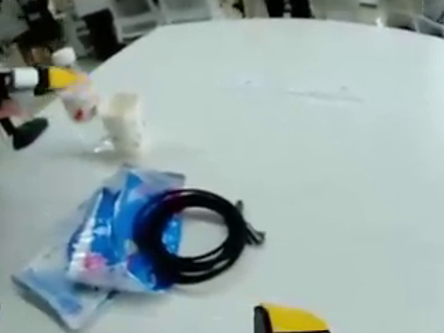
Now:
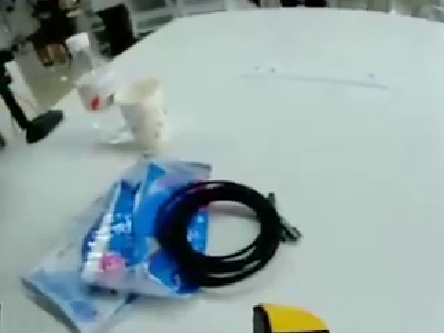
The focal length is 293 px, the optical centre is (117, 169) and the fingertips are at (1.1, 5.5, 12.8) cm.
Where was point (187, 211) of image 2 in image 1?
[163, 216]
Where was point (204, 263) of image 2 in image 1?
[177, 263]
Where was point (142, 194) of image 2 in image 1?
[121, 201]
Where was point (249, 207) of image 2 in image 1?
[218, 213]
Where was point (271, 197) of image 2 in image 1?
[239, 204]
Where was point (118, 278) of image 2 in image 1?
[100, 276]
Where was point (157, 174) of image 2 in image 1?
[135, 182]
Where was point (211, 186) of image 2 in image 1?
[184, 194]
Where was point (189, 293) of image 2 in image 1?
[163, 290]
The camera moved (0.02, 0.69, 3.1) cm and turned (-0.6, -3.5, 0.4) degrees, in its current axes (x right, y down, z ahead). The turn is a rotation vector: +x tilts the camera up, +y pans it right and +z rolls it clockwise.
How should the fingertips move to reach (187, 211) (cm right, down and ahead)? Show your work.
Match in image 1: (163, 216)
Lens distortion: small
Corrected for the turn = (163, 216) rotated by (0.6, 3.5, -0.4) degrees = (182, 213)
Parallax in x = 182 - 187 = -5 px, too small to triangulate
Depth by eye ≈ 27.0 cm
Right of the camera ≈ 6.7 cm
Down from the camera ≈ 4.0 cm
From the fingertips = (right, down, depth) - fingertips = (6.7, 4.0, 27.0) - (1.1, 5.5, 12.8) = (5.6, -1.5, 14.2) cm
Between the fingers? no
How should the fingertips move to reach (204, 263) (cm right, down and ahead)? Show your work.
Match in image 1: (177, 263)
Lens distortion: small
Corrected for the turn = (177, 263) rotated by (0.6, 3.5, -0.4) degrees = (196, 260)
Parallax in x = 196 - 204 = -8 px, too small to triangulate
Depth by eye ≈ 22.9 cm
Right of the camera ≈ 7.2 cm
Down from the camera ≈ 7.9 cm
From the fingertips = (right, down, depth) - fingertips = (7.2, 7.9, 22.9) - (1.1, 5.5, 12.8) = (6.1, 2.4, 10.1) cm
Between the fingers? no
